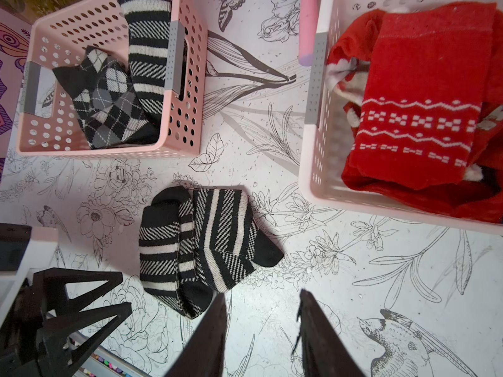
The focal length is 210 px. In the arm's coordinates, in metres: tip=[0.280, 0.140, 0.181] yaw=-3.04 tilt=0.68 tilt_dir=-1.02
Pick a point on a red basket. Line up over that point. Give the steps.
Red basket: pixel (309, 182)
Where the gripper would land: (310, 249)
Error right in the image ≈ 0.011 m
Error up in the image ≈ 0.064 m
Image right, in the arm's axes = (cos(yaw), sin(yaw)) = (cos(-3.04), sin(-3.04)) = (-0.995, -0.101)
Image up, in the arm's axes = (-sin(yaw), cos(yaw)) = (0.101, -0.995)
Move = error right × image right + error up × image up = 0.011 × (-0.995, -0.101) + 0.064 × (0.101, -0.995) = (-0.004, -0.065) m
New position = tip + move = (0.280, 0.140) + (-0.004, -0.065) = (0.276, 0.075) m
Length of the move = √((-0.004)² + (-0.065)²) = 0.065 m
Lined up before the move (within 0.02 m)? 0.065 ≥ 0.02, so no
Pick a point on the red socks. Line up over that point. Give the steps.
Red socks: pixel (423, 98)
Where the gripper would land: (310, 249)
Error right in the image ≈ 0.099 m
Error up in the image ≈ 0.124 m
Image right, in the arm's axes = (cos(yaw), sin(yaw)) = (cos(-3.04), sin(-3.04)) = (-0.995, -0.101)
Image up, in the arm's axes = (-sin(yaw), cos(yaw)) = (0.101, -0.995)
Move = error right × image right + error up × image up = 0.099 × (-0.995, -0.101) + 0.124 × (0.101, -0.995) = (-0.086, -0.133) m
New position = tip + move = (0.280, 0.140) + (-0.086, -0.133) = (0.194, 0.007) m
Length of the move = √((-0.086)² + (-0.133)²) = 0.158 m
Lined up before the move (within 0.02 m)? 0.158 ≥ 0.02, so no
